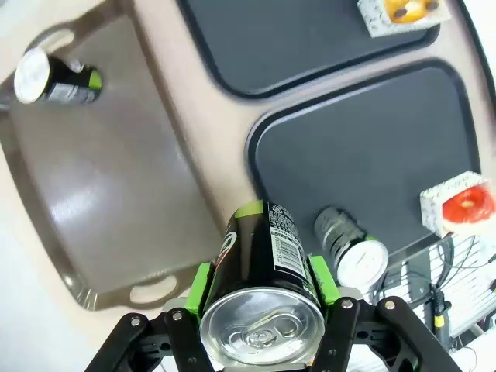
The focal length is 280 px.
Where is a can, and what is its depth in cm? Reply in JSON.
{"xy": [262, 319], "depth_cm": 10.3}
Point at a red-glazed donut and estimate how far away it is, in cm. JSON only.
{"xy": [473, 205], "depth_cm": 29.3}
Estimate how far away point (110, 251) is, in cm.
37.0
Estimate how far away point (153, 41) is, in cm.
29.4
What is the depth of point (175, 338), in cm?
8.7
